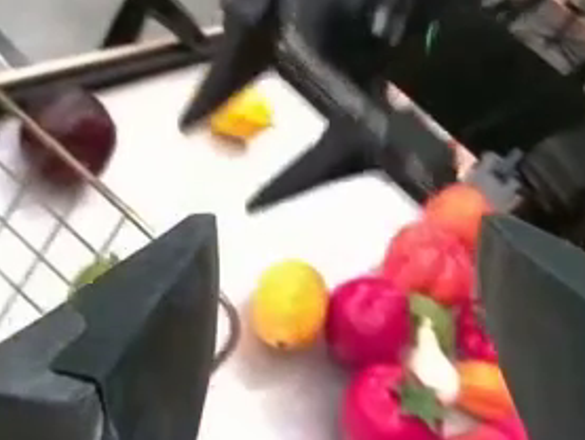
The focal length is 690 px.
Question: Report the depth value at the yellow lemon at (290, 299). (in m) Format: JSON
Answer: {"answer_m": 0.482}

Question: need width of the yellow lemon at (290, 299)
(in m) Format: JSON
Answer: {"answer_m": 0.053}

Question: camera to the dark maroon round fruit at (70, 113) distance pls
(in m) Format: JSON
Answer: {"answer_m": 0.479}

